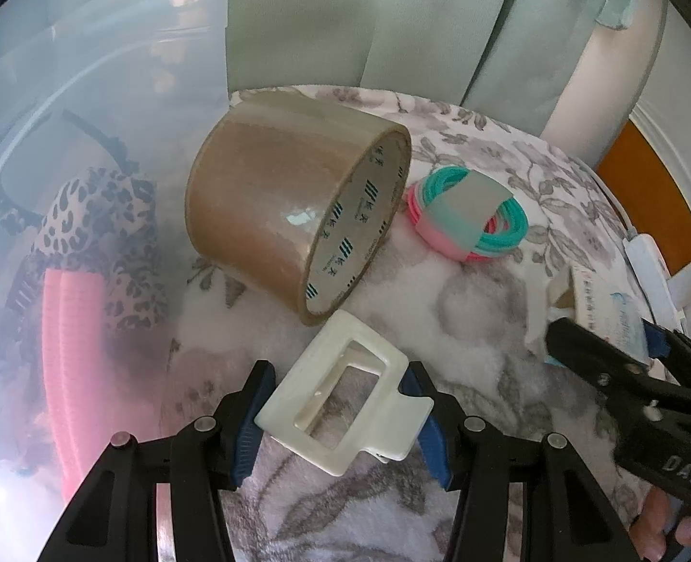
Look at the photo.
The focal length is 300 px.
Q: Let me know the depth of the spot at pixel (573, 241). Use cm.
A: Estimated at 19.0cm.
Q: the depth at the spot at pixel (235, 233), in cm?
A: Roughly 8.7cm from the viewpoint.
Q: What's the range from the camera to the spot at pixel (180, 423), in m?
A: Maybe 0.103m.
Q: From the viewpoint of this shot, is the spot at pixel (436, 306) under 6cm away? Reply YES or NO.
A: NO
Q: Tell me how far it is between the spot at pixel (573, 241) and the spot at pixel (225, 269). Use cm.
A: Somewhere around 25.0cm.
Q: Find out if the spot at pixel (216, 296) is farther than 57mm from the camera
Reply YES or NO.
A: YES
